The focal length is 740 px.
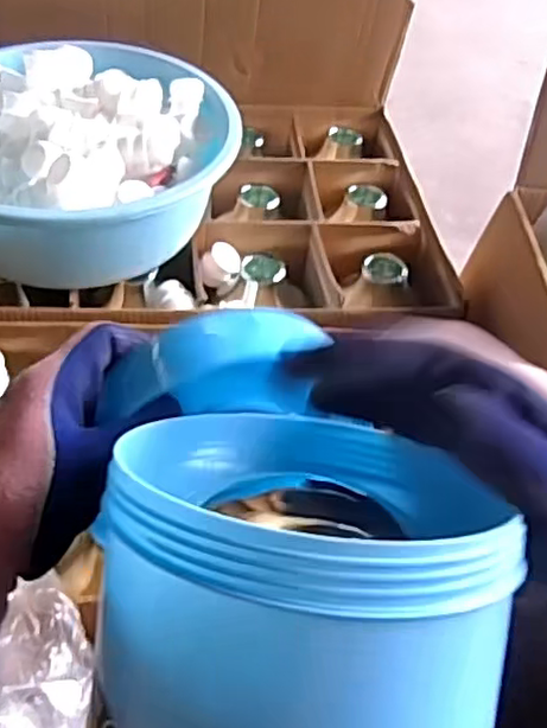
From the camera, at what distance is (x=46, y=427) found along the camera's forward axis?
1.022 feet

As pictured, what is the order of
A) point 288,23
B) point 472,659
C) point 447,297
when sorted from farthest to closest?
point 288,23 > point 447,297 > point 472,659

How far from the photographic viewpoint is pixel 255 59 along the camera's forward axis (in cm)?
103.7

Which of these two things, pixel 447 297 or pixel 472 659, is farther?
pixel 447 297

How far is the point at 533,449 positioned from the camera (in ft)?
0.836

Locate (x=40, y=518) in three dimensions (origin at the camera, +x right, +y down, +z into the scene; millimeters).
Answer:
(-96, 62, 303)

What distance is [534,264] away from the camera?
30.98 inches

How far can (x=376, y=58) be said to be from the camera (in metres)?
1.062

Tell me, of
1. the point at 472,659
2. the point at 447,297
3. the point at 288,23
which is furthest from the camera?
the point at 288,23

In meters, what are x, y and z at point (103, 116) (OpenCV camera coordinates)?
(-0.193, -0.281, 0.811)

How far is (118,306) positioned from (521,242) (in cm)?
45.4

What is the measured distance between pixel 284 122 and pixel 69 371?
87.5 centimetres

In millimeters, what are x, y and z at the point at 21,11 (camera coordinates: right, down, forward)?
(-332, -466, 928)

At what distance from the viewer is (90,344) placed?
0.342 m

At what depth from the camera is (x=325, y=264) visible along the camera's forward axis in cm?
87.4

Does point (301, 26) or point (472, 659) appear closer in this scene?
point (472, 659)

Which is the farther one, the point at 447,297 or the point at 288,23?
the point at 288,23

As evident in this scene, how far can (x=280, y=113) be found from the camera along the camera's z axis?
3.630 feet

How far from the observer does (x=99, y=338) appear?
0.346 meters

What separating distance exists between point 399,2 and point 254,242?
15.56 inches

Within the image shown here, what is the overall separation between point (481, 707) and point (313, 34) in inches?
37.47

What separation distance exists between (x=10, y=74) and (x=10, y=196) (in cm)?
16.8

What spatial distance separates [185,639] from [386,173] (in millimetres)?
905
